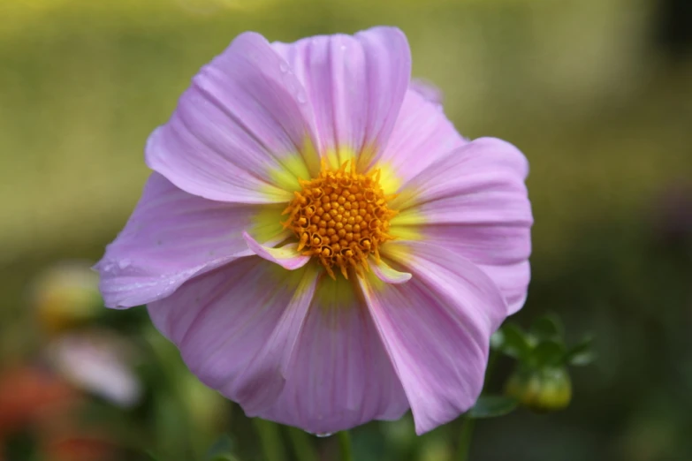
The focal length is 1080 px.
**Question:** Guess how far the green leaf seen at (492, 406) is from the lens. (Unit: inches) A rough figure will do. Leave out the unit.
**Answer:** 9

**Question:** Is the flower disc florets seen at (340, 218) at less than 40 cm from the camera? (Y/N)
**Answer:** Y

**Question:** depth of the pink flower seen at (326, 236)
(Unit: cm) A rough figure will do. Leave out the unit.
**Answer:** 21

